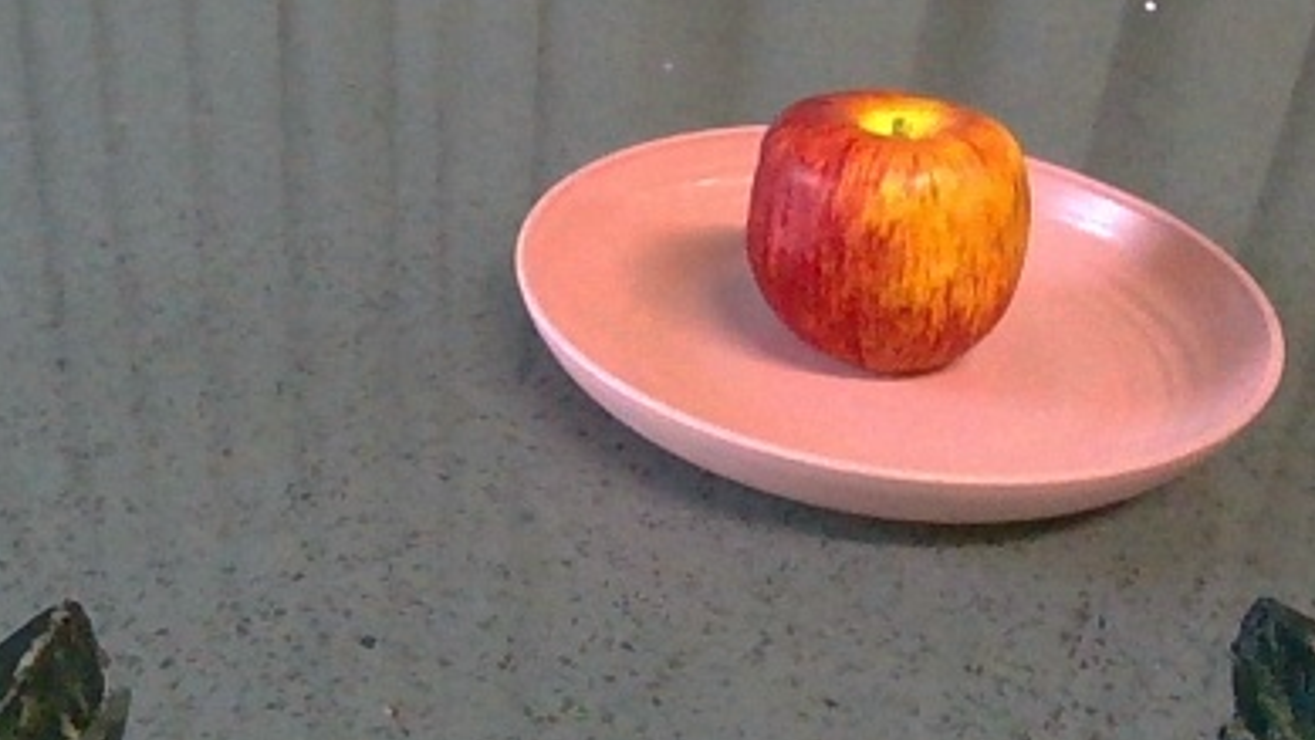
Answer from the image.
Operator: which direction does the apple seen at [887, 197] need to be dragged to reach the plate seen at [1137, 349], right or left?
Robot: Right
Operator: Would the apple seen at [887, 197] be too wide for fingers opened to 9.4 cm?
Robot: Nope
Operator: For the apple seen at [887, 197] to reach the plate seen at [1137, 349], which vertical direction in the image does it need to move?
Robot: Down
